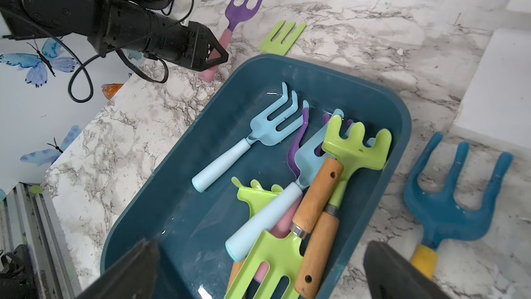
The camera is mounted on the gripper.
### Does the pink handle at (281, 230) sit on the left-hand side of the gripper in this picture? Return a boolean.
False

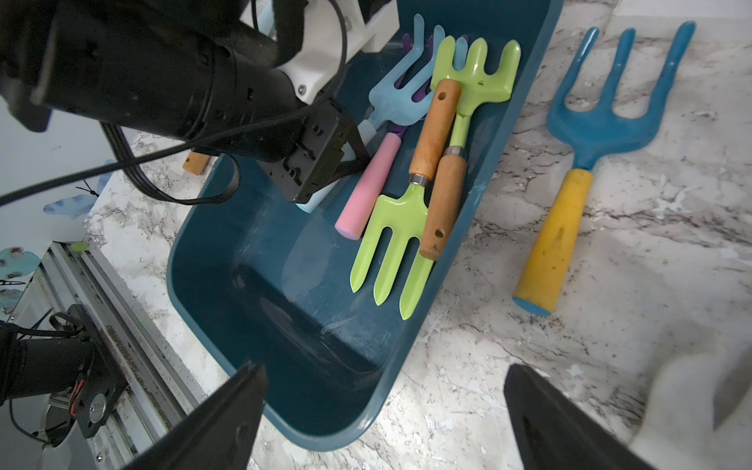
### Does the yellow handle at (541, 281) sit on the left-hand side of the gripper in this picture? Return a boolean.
False

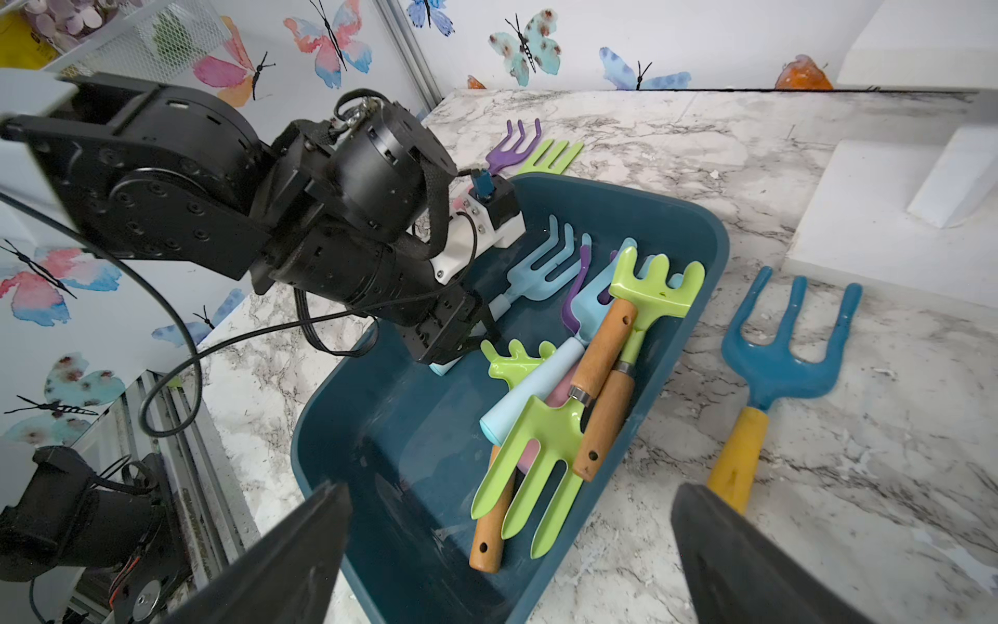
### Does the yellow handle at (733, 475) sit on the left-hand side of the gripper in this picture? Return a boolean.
False

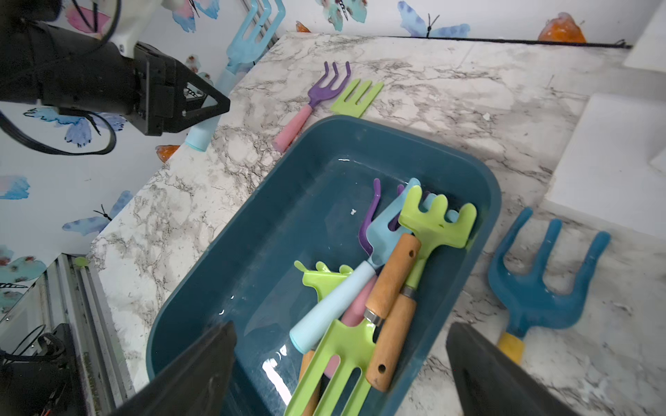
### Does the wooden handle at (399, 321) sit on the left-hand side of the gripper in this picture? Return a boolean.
False

